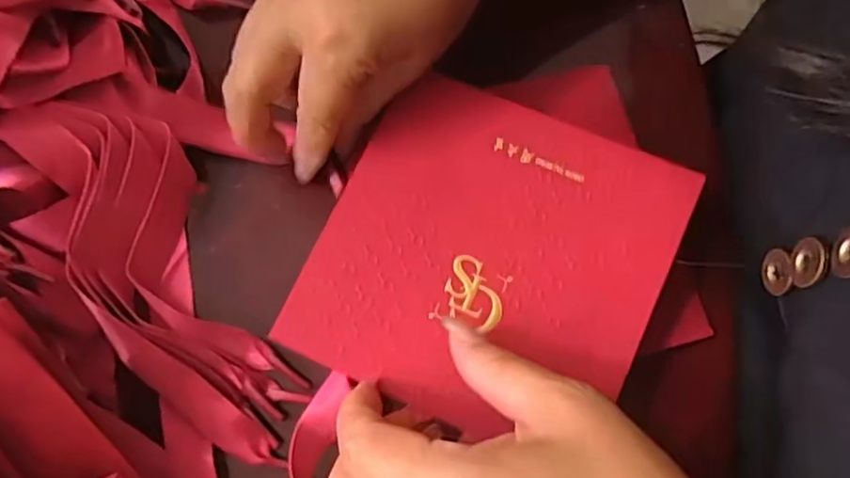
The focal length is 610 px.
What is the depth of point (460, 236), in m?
0.255
